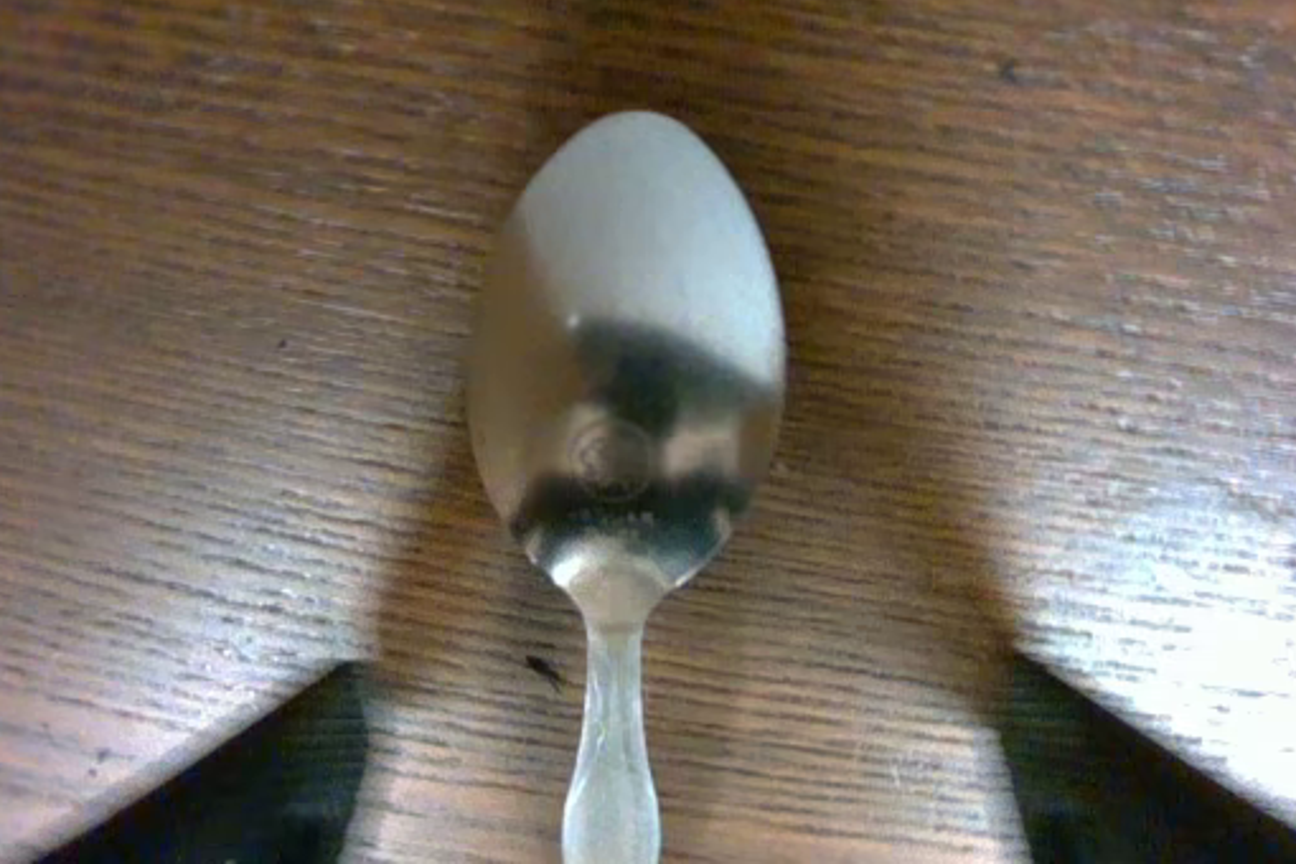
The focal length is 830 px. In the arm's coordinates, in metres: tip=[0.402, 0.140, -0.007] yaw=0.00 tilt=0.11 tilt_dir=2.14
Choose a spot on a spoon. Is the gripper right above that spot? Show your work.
Spoon: pixel (628, 367)
Spot straight below the gripper: (685, 686)
Offset right in the picture ~ -0.004 m
Offset up in the picture ~ 0.044 m
Picture right, in the arm's axes = (cos(yaw), sin(yaw)) = (cos(0.00), sin(0.00)) = (1.000, 0.000)
Picture up, in the arm's axes = (-sin(yaw), cos(yaw)) = (0.000, 1.000)
Move = offset right * picture right + offset up * picture up = -0.004 * (1.000, 0.000) + 0.044 * (0.000, 1.000) = (-0.004, 0.044) m
New position = tip + move = (0.402, 0.140) + (-0.004, 0.044) = (0.398, 0.184) m
Distance to move = sqrt((-0.004)**2 + 0.044**2) = 0.044 m
Lined up (within 0.02 m)? 0.044 >= 0.02, so no
